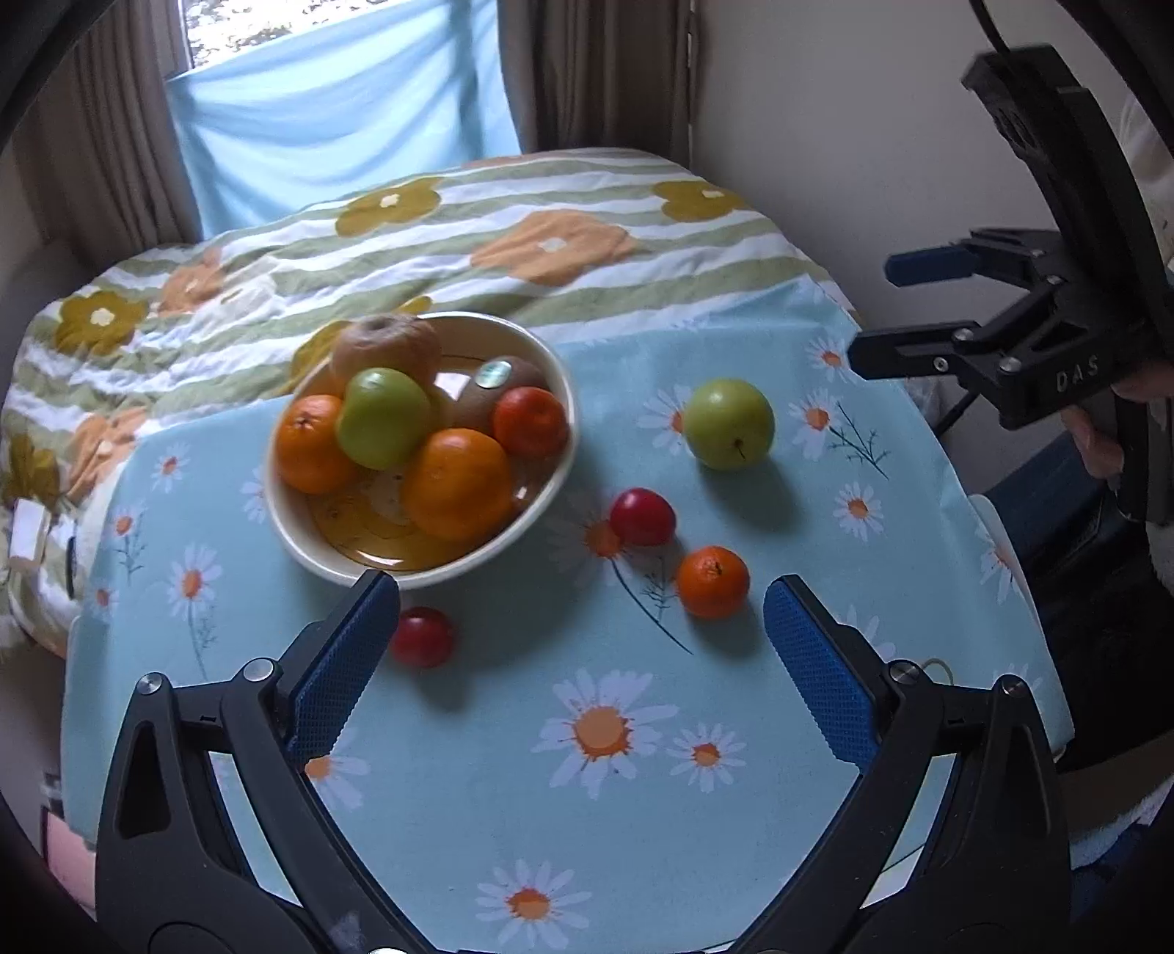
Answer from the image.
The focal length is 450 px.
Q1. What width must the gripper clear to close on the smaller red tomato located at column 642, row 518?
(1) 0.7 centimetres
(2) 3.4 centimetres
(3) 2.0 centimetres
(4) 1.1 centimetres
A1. (2)

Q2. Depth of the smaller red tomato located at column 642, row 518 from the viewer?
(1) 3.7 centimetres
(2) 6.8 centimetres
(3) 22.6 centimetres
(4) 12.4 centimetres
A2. (3)

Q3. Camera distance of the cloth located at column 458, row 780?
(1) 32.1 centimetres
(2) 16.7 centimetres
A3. (2)

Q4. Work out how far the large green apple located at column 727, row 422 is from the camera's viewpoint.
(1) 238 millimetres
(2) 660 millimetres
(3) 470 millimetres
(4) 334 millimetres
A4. (1)

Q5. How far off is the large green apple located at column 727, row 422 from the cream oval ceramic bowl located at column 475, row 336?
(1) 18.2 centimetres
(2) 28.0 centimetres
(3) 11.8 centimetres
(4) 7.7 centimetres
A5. (1)

